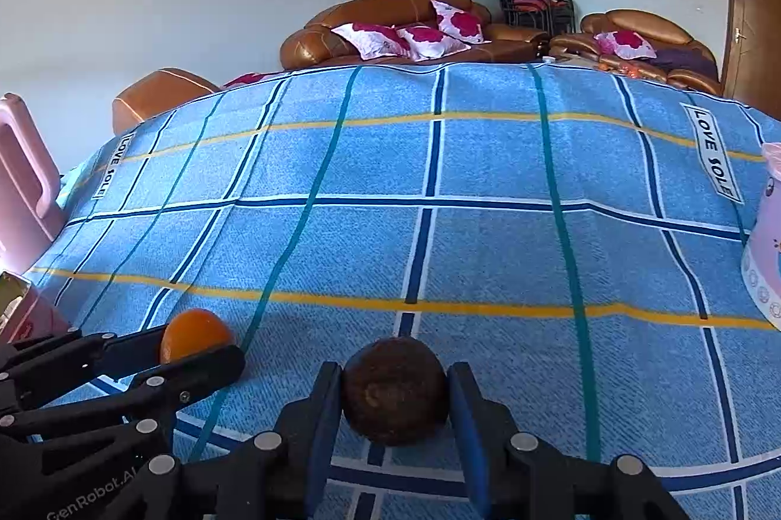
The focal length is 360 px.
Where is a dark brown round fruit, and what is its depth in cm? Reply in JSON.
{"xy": [395, 395], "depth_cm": 10.8}
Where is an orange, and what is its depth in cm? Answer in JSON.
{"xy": [193, 331], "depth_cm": 13.9}
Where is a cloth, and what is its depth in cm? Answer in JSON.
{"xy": [415, 177], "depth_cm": 23.0}
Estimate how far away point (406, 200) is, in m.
0.219
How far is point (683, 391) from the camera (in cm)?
11.1
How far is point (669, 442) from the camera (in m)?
0.098
